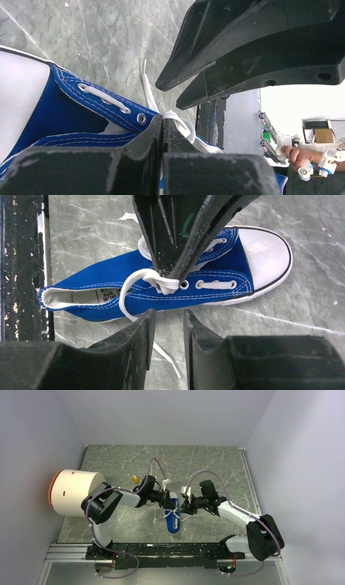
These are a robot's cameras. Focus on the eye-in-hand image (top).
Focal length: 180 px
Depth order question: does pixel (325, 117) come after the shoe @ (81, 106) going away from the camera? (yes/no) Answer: yes
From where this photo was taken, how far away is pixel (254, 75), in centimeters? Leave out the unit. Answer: 13.3
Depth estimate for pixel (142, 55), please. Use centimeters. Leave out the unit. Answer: 24.0
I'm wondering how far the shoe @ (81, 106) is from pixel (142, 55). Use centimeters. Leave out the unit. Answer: 13.9
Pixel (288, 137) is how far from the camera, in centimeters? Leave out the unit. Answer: 91.9
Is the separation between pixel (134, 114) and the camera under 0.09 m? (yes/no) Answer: no
